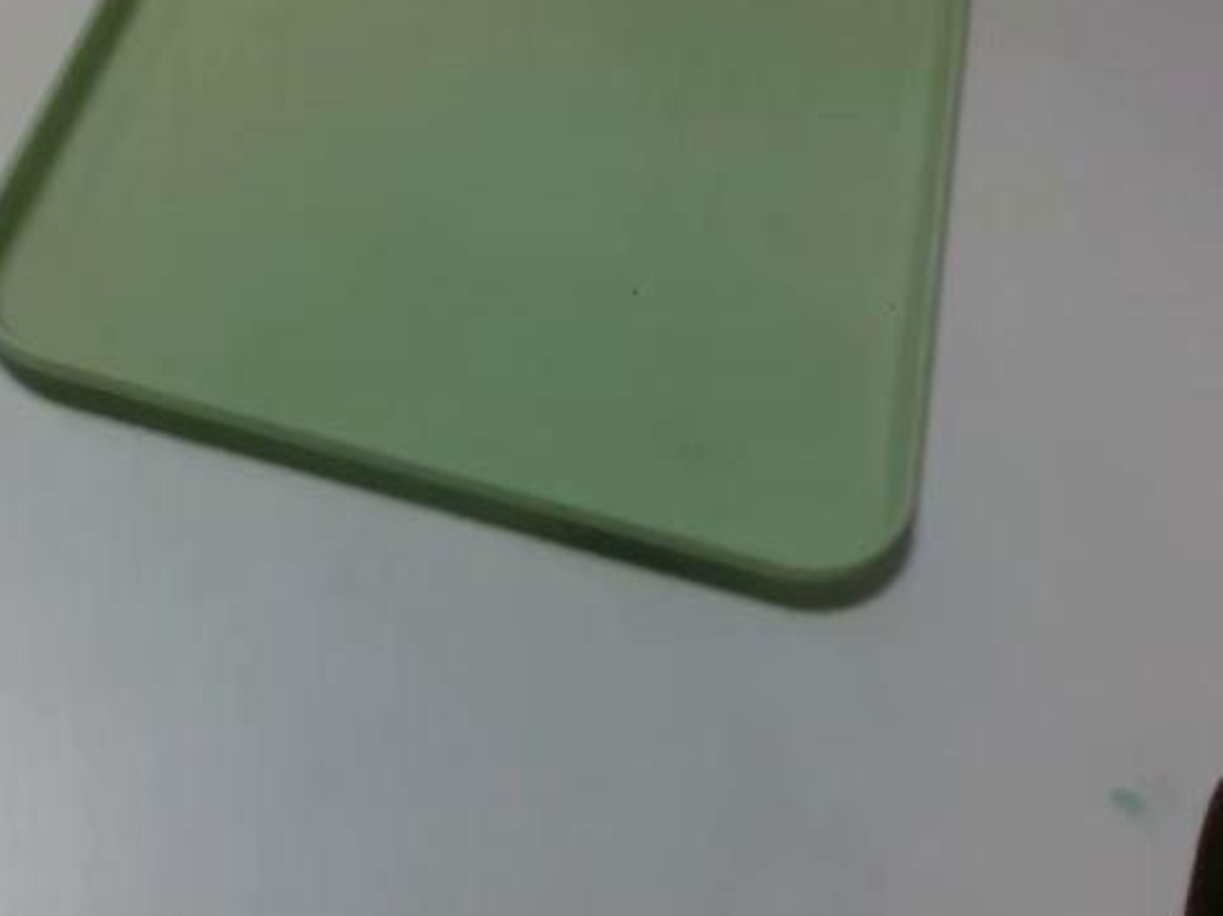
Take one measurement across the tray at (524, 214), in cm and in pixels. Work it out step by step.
Actual size ≈ 26.9 cm
Edge pixels: (13, 161), (939, 256)
Size in the image = √((939 − 13)² + (256 − 161)²) = 931 px
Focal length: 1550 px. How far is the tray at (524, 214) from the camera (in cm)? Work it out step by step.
Depth = focal length × actual size / size in the image = 1550 × 26.9 / 931 = 44.8 cm
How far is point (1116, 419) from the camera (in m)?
0.448
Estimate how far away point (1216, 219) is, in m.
0.494
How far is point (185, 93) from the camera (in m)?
0.465
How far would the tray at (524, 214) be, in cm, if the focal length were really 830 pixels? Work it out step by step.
Depth = focal length × actual size / size in the image = 830 × 26.9 / 931 = 24.0 cm
